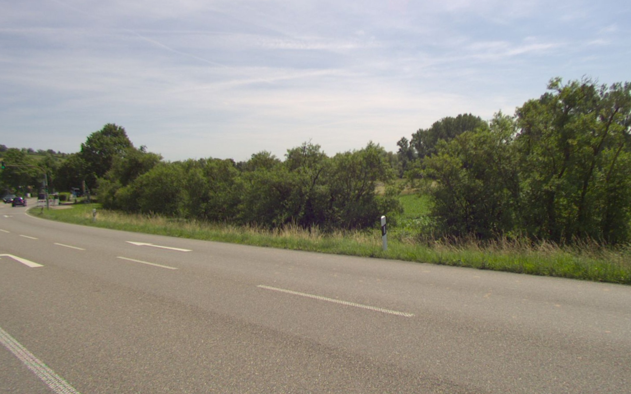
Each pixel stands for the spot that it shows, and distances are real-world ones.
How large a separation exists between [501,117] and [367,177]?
7624 millimetres

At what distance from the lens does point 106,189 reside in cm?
6602

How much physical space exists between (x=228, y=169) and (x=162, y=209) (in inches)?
512

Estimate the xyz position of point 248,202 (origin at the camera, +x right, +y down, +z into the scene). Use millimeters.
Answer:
(-3815, 293, 25369)

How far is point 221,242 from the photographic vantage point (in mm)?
16122

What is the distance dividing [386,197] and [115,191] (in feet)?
139

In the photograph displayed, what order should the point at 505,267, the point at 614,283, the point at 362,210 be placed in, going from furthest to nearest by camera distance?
the point at 362,210 → the point at 505,267 → the point at 614,283

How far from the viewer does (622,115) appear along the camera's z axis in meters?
13.8

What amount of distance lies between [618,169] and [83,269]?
1625 cm

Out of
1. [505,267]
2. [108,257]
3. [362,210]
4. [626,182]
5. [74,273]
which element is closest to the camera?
[505,267]

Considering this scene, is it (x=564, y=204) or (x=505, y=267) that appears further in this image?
(x=564, y=204)

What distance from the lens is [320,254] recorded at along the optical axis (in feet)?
39.6

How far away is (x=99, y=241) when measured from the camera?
1749 cm

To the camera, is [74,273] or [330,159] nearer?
[74,273]

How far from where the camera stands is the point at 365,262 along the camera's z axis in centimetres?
1039

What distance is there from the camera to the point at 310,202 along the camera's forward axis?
2433cm

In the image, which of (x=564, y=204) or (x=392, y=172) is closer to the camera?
(x=564, y=204)

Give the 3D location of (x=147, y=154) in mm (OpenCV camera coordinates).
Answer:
(-18938, -4726, 50846)

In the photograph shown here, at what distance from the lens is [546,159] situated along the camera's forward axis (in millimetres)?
15771

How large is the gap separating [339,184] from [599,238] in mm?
13160

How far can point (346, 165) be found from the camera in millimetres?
22038

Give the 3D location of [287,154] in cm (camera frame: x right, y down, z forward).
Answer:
(-158, -235, 2508)

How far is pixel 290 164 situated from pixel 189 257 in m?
16.4
